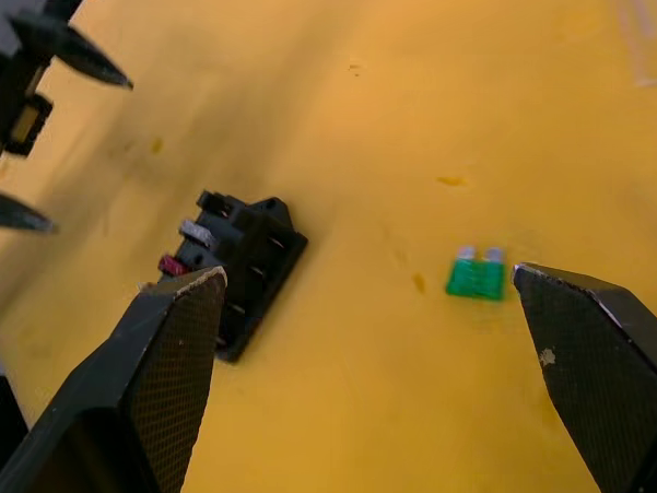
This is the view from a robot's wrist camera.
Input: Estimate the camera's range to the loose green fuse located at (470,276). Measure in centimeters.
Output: Close to 14.5 centimeters.
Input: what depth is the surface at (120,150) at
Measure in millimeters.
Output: That's 318 millimeters.
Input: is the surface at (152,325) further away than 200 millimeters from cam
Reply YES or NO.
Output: NO
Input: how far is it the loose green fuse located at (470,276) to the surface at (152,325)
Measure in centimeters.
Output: Somewhere around 10.8 centimeters.
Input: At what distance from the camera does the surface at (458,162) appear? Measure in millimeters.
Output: It's 172 millimeters away.
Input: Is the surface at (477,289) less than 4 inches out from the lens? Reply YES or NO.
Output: NO
